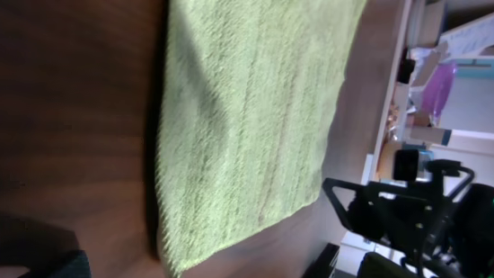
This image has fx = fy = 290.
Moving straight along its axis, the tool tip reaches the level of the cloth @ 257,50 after 11 cm.
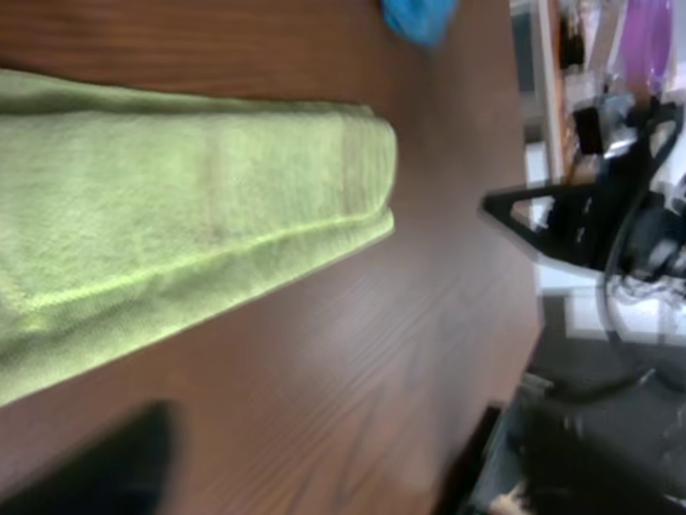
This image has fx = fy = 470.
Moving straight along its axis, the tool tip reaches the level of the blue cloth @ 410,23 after 41 cm.
